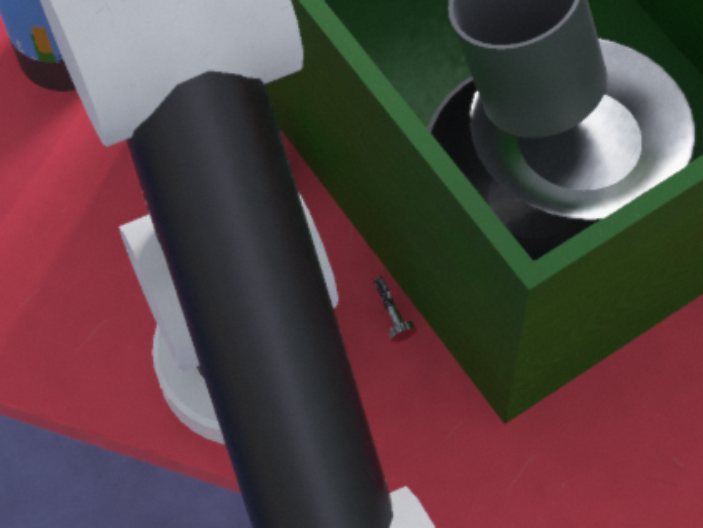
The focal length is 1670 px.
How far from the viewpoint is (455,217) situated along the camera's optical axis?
98.9 centimetres

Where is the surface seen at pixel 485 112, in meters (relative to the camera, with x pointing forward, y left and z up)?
(1.144, -0.092, 0.104)

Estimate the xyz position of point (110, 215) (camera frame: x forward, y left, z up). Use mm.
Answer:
(1218, 175, 35)

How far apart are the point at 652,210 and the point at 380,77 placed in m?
0.18

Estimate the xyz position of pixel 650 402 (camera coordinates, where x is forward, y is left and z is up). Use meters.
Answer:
(1.145, -0.207, -0.096)

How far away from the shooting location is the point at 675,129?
3.762 ft

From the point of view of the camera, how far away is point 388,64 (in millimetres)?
1266

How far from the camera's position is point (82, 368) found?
1166mm

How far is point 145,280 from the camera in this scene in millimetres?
977

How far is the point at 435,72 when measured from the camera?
126.2 cm

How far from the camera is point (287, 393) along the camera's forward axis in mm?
821

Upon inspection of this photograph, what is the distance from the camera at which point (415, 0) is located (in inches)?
50.80

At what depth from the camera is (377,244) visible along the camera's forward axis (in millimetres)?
1179
